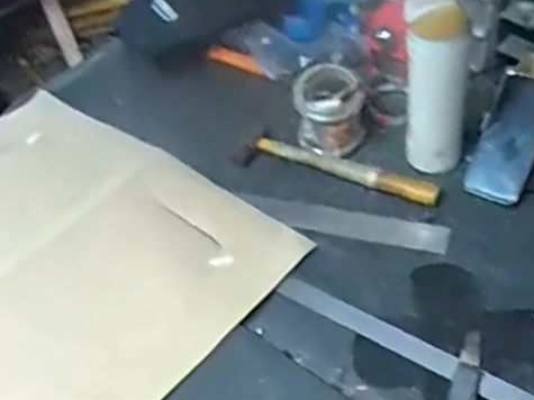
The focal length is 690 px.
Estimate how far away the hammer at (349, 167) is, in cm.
96.5
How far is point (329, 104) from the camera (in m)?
0.929
